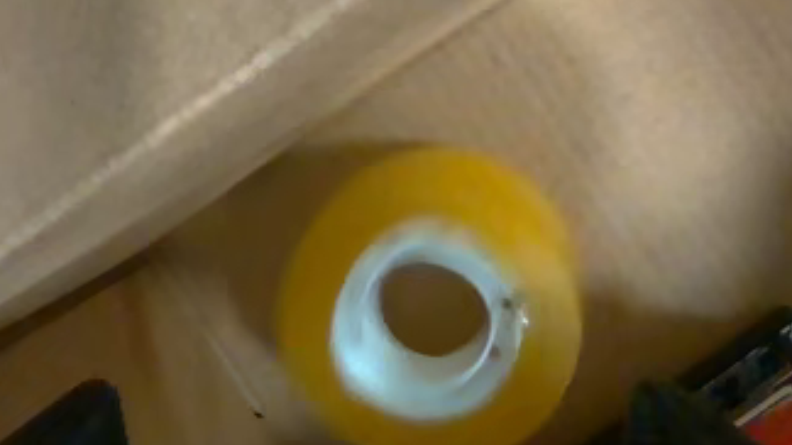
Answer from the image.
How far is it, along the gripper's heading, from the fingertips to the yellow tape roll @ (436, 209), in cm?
about 6.5 centimeters
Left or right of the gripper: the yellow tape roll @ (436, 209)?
right
